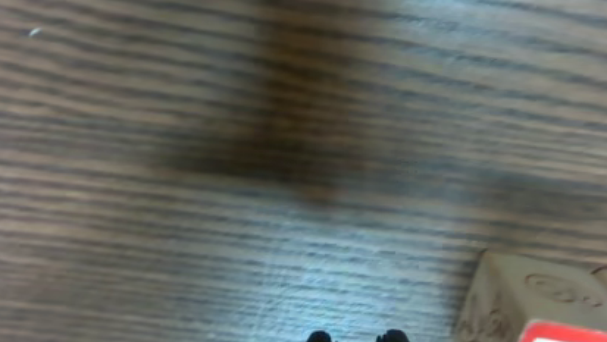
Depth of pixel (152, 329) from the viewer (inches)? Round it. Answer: about 5 in
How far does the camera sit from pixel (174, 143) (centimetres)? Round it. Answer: about 11 cm
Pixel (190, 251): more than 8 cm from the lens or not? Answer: yes
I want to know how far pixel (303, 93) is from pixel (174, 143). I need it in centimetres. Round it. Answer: about 3 cm
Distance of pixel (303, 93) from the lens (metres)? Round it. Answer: about 0.11 m
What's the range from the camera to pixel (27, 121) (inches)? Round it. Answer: about 5 in
